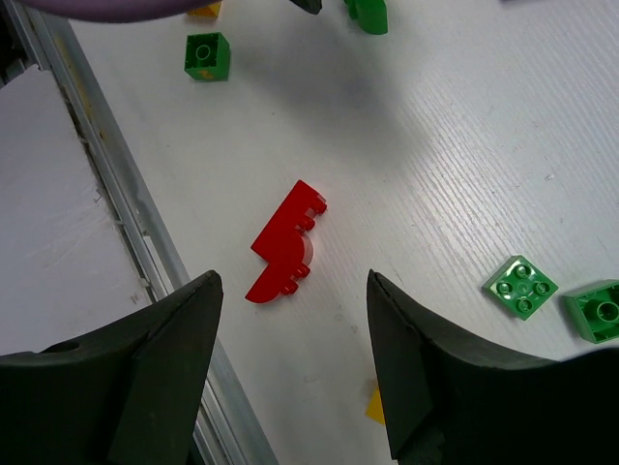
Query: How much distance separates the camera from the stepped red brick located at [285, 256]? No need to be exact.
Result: About 281 millimeters
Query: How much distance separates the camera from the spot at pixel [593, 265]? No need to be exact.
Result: About 260 millimeters
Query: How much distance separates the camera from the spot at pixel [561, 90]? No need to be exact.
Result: About 273 millimeters
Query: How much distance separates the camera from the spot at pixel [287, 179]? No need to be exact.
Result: About 316 millimeters
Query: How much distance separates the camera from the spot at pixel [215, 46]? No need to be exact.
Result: About 324 millimeters
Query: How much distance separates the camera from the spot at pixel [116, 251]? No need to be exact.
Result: About 344 millimeters
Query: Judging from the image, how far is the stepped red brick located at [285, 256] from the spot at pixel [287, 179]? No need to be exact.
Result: About 71 millimeters
